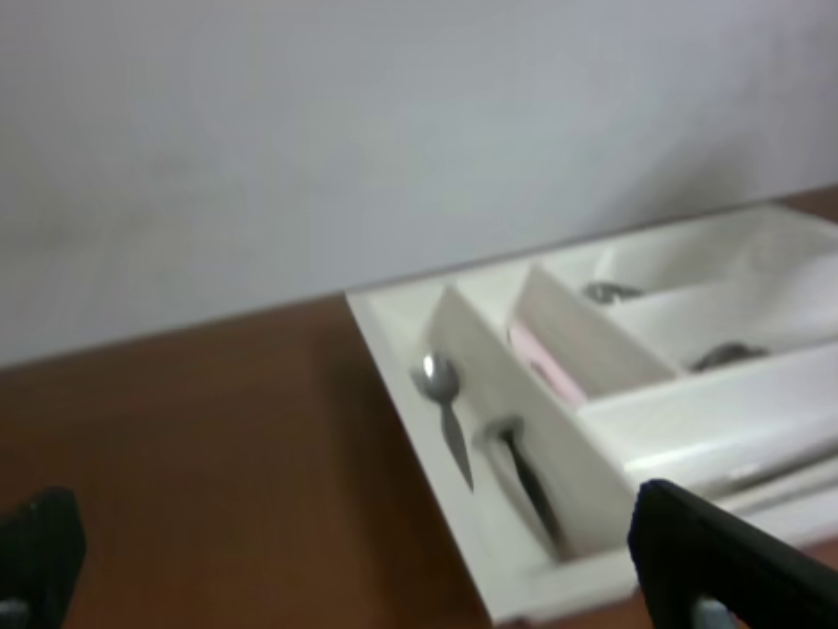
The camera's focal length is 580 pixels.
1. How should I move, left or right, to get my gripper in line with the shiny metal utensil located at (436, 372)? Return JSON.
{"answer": "right"}
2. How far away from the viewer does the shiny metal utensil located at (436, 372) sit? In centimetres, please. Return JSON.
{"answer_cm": 46.6}
